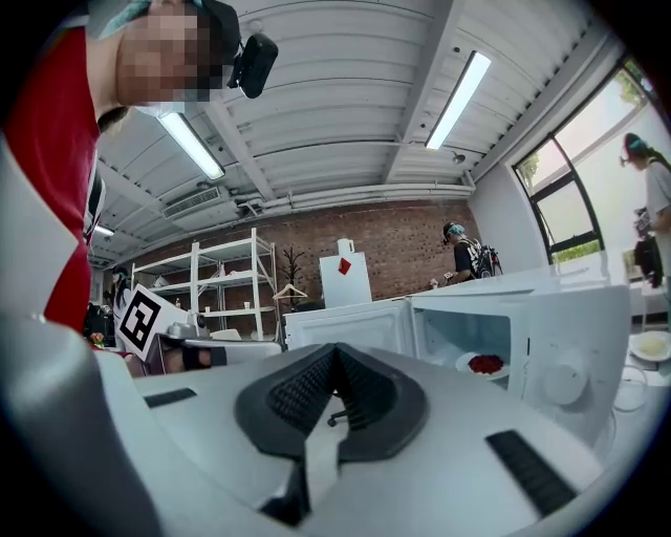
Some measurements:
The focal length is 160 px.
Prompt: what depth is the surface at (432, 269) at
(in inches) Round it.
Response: About 83 inches

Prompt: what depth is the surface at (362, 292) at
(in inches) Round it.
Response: About 62 inches

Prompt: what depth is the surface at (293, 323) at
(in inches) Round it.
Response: About 15 inches

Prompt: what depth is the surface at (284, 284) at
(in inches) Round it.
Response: About 86 inches

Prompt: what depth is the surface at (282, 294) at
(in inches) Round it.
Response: About 69 inches

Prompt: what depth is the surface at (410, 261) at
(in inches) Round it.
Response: About 85 inches

